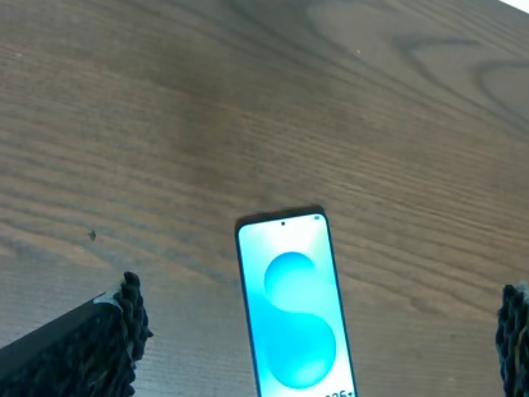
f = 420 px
The sideways and vertical offset from the gripper's axis to the phone at (299, 338) is 20 mm to the left and 182 mm down.
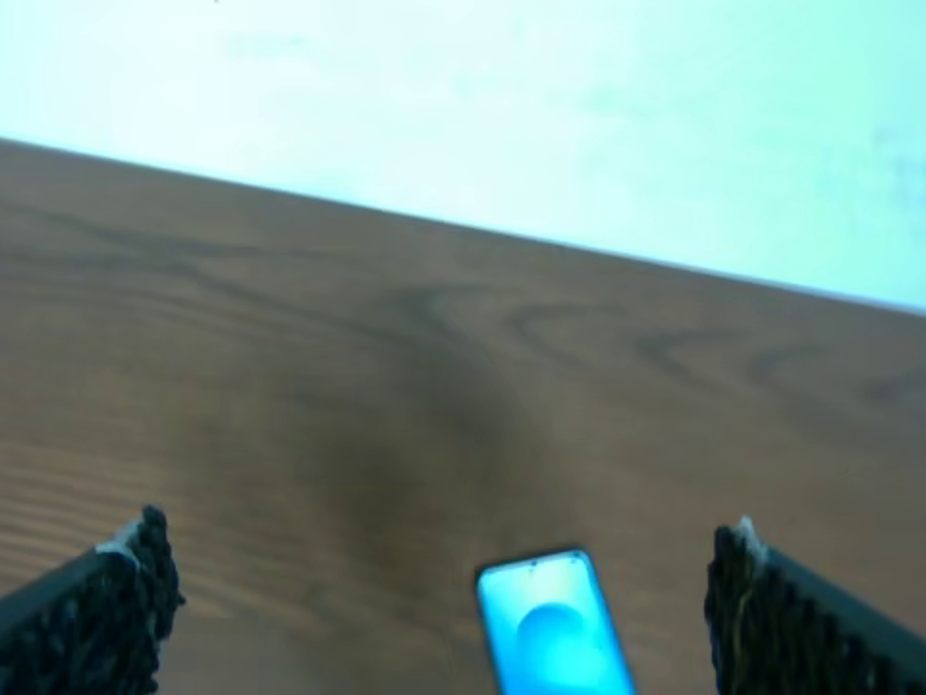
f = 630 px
The sideways and vertical offset from the gripper's axis to the phone at (552, 643) is 60 mm to the right and 240 mm down.
